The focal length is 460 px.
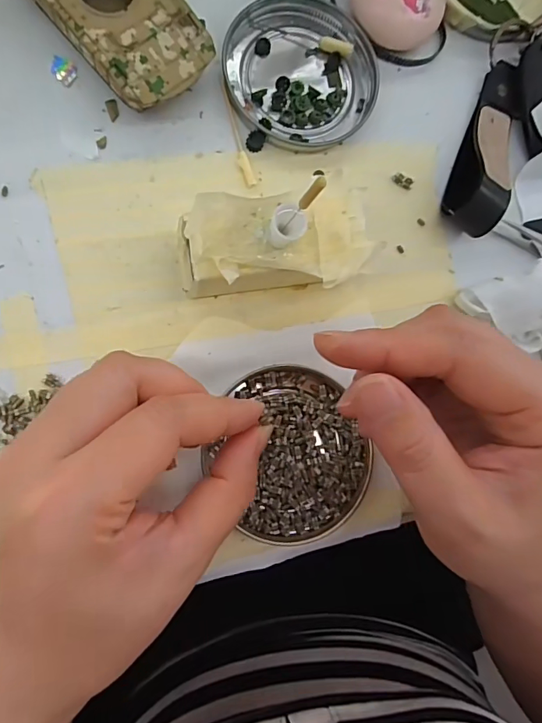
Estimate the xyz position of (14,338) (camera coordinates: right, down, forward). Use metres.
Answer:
(-0.115, -0.010, 0.198)

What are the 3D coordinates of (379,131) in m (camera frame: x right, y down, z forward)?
(0.057, -0.122, 0.246)

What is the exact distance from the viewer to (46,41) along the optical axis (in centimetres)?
21.3

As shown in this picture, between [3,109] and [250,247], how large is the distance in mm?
137

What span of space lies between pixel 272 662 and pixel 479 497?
0.209 m

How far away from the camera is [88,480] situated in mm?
122

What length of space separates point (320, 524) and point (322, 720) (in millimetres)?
88

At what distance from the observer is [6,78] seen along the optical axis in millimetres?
209

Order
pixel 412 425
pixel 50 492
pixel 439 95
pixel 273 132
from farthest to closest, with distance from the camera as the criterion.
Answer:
pixel 439 95 > pixel 273 132 > pixel 412 425 > pixel 50 492

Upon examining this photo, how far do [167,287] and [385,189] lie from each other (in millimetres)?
125

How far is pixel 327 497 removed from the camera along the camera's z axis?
0.709 ft

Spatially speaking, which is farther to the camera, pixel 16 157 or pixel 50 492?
pixel 16 157

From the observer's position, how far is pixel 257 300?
224mm

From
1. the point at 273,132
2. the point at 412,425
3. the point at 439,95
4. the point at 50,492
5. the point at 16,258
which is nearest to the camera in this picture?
the point at 50,492

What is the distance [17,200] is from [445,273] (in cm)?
21.5

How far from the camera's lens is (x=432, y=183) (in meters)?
0.249

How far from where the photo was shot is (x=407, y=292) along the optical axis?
0.241 meters

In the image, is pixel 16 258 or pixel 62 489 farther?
pixel 16 258

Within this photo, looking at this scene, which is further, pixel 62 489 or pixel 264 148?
pixel 264 148

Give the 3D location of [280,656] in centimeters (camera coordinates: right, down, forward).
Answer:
(0.5, 18.5, 28.8)

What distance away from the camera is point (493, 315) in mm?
233

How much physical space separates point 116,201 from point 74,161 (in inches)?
1.04

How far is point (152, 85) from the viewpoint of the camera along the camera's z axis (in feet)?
0.660
